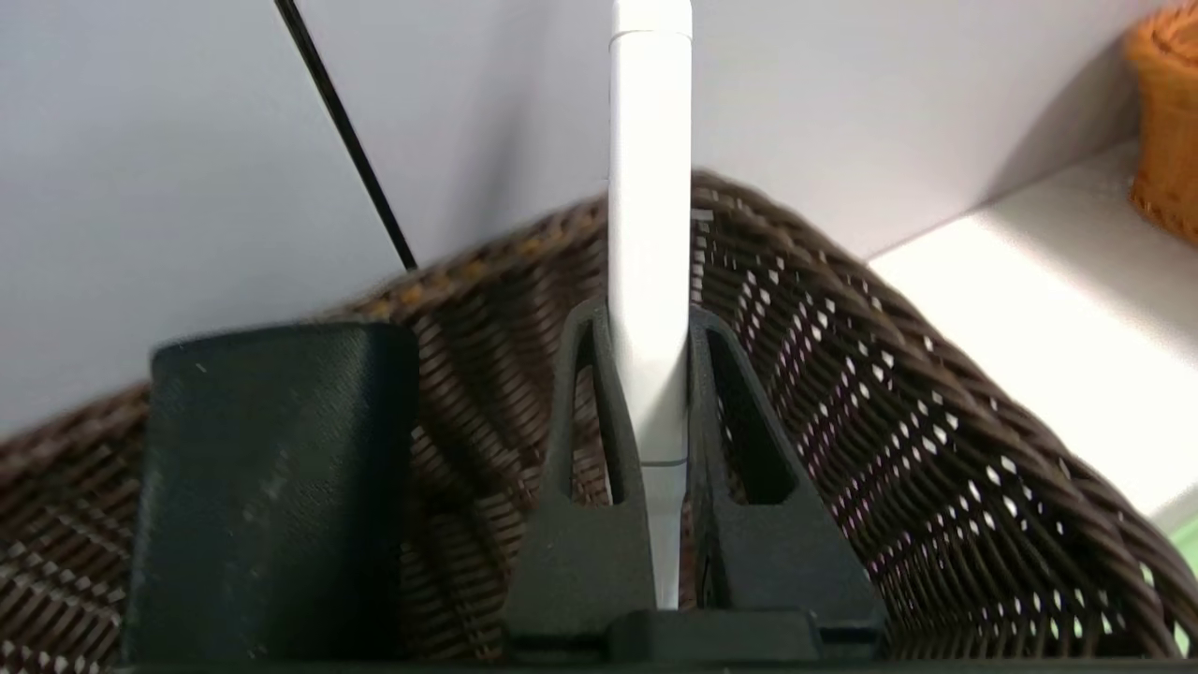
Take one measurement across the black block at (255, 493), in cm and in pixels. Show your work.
True span ≈ 6.4 cm
Edges: (143, 484), (403, 505)
Apparent span = √((403 − 143)² + (505 − 484)²) = 261 px
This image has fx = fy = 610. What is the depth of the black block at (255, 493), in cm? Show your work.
Distance = focal length × true span / apparent span = 610 × 6.4 / 261 = 15.0 cm
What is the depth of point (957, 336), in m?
0.288
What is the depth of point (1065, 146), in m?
0.340
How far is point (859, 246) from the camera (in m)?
0.317
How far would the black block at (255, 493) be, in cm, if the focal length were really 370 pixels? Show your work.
Distance = focal length × true span / apparent span = 370 × 6.4 / 261 = 9.1 cm
